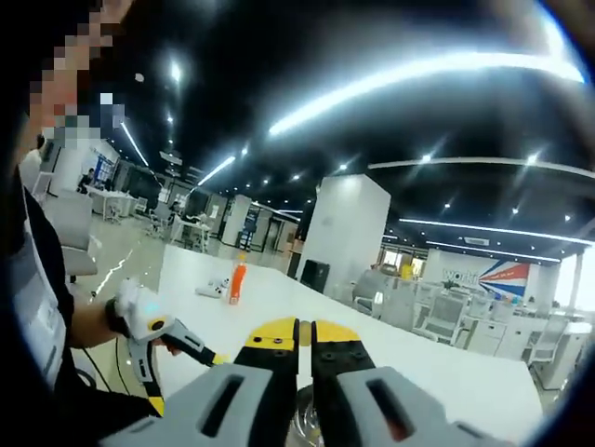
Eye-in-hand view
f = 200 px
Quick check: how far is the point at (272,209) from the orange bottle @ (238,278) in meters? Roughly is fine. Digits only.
5.2

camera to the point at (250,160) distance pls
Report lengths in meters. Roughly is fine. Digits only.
4.4

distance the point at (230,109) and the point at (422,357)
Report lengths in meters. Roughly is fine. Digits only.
3.7

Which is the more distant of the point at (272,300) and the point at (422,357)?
point at (272,300)

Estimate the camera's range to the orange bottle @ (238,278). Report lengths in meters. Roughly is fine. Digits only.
0.8

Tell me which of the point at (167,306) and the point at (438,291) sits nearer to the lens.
point at (167,306)

